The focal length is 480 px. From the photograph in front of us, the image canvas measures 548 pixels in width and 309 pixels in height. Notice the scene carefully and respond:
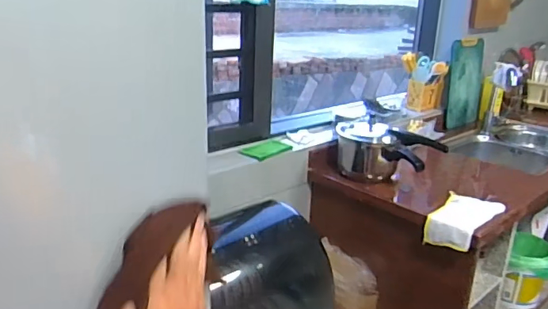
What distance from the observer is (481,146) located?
1995mm

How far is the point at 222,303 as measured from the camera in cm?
112.7

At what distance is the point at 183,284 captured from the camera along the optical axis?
49.1 cm

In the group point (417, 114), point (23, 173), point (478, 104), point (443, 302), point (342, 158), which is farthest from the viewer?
point (478, 104)

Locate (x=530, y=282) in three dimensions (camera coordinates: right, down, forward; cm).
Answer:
(103.6, 51.7, 193.4)

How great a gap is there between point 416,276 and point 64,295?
1.030m

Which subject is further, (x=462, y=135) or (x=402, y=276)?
(x=462, y=135)

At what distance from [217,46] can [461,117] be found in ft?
3.753

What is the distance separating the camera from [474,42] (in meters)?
2.076

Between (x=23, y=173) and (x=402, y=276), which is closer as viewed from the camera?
(x=23, y=173)

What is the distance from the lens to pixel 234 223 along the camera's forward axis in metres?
1.302

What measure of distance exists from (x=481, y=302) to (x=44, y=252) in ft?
4.764

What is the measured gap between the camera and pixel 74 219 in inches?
32.44

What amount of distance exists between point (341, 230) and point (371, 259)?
0.140m

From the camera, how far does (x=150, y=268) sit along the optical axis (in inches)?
18.40

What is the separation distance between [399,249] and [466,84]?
94.3 centimetres

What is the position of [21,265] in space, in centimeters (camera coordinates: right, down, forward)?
(-40.0, 17.5, 75.9)

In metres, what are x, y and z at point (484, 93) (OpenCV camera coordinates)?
(0.941, -0.271, 2.140)

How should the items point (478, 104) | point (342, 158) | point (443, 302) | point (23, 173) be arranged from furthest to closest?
point (478, 104), point (342, 158), point (443, 302), point (23, 173)

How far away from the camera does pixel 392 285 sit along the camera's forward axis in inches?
61.46

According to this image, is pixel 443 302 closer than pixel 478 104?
Yes

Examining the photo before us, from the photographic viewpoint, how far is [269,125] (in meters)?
1.576

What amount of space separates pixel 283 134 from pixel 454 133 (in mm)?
865
